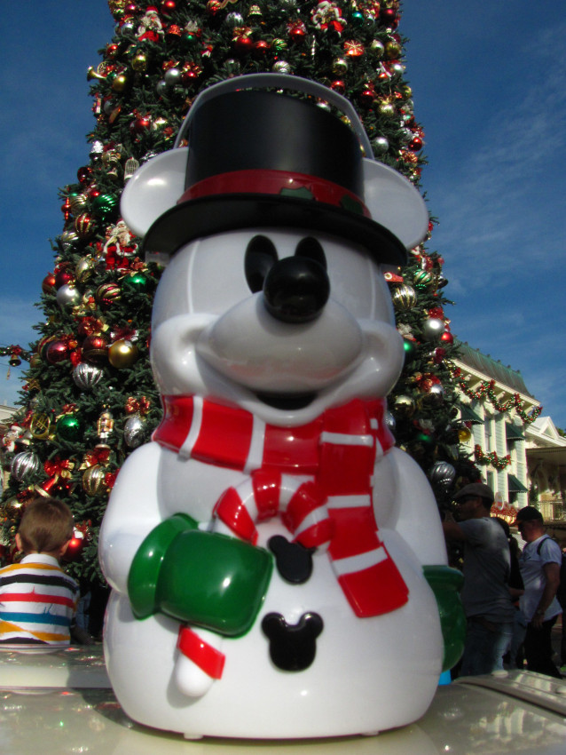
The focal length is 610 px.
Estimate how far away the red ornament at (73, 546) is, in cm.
419.9
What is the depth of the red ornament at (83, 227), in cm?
526.2
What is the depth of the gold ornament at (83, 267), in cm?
496.5
